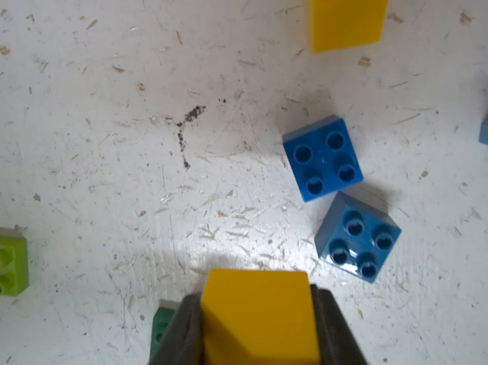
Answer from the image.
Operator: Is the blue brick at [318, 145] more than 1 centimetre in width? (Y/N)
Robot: Y
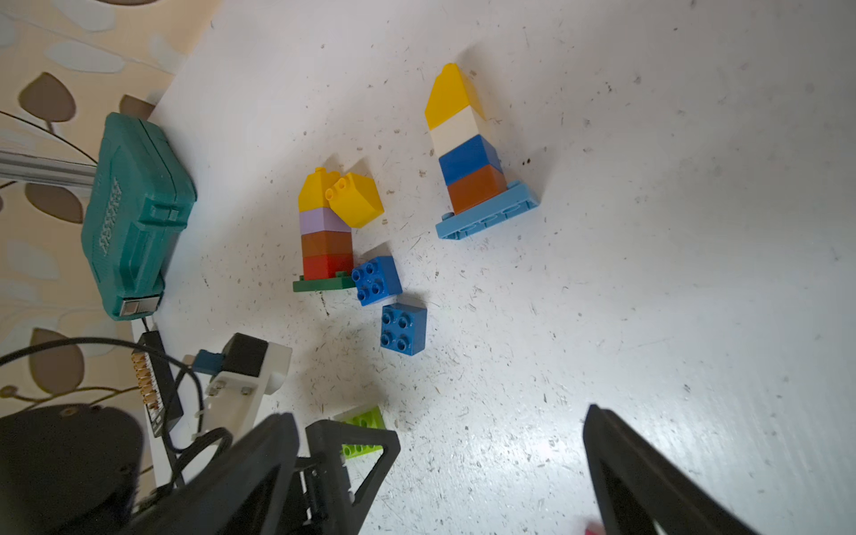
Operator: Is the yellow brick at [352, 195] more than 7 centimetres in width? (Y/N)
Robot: N
